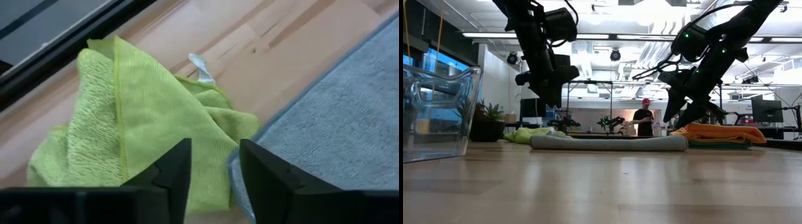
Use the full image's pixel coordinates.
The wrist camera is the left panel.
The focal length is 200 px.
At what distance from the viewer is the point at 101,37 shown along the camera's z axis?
9.62 inches

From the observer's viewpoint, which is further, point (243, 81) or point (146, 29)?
point (146, 29)

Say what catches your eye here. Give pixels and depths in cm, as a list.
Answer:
- crumpled lime green towel [138, 118]: 18.5 cm

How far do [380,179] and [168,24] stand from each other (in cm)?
26.7

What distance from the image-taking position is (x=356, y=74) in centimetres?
20.1

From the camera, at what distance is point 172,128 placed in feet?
0.598

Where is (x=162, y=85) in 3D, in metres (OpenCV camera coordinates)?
(-0.036, -0.026, 0.191)

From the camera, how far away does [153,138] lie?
182mm

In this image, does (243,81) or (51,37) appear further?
(51,37)

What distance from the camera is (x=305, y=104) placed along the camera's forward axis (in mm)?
199

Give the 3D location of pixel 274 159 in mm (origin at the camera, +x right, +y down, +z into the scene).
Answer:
(29, 18, 79)

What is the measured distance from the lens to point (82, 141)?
18.2 centimetres

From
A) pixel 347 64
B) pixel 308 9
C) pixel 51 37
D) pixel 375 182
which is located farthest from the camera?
pixel 51 37

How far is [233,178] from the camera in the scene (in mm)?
169

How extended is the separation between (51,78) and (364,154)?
346 millimetres

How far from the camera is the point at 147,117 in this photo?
185 mm

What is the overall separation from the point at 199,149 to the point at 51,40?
0.227 m

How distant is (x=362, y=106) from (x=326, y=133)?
0.046 meters
